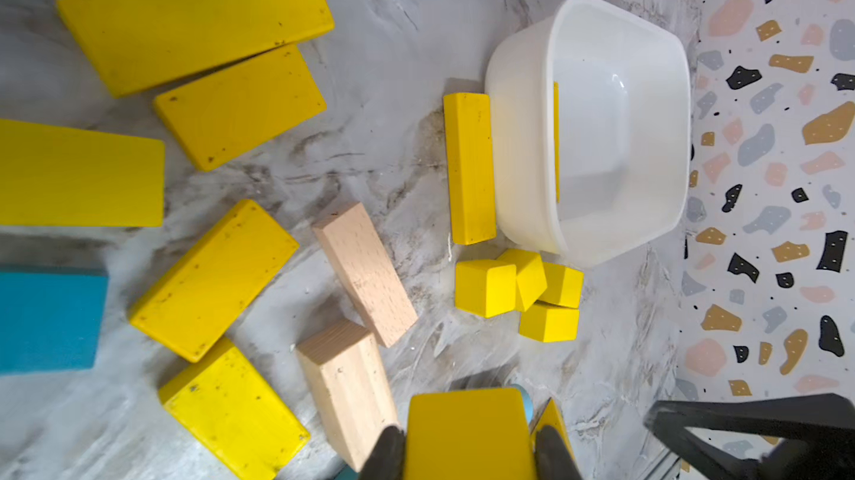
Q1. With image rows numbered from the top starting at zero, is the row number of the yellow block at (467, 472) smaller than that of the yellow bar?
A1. no

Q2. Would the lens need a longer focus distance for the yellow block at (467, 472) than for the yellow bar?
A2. no

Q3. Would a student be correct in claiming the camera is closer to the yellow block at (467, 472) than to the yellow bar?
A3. yes

